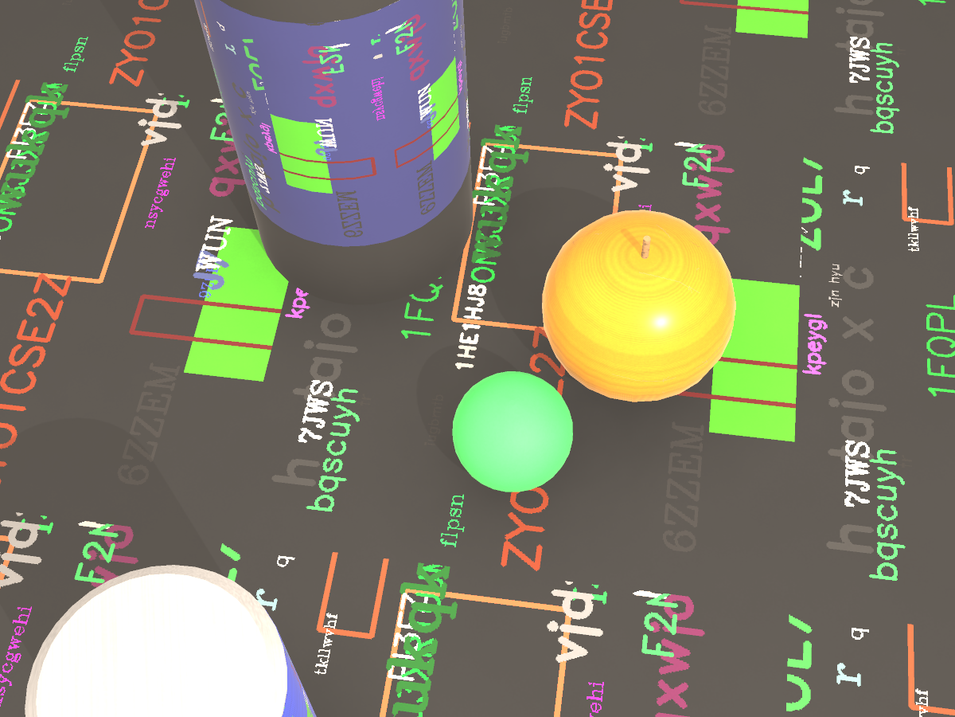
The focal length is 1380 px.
The point at (403,287) has a depth from the camera of twenty-one inches.
The ball @ (512,432) has a depth from the camera of nineteen inches.
The point at (646,266) has a depth from the camera of nineteen inches.
The point at (369,60) has a depth from the camera of seventeen inches.
The point at (720,333) has a depth from the camera of nineteen inches.
The point at (19,146) has a depth from the camera of twenty-three inches.
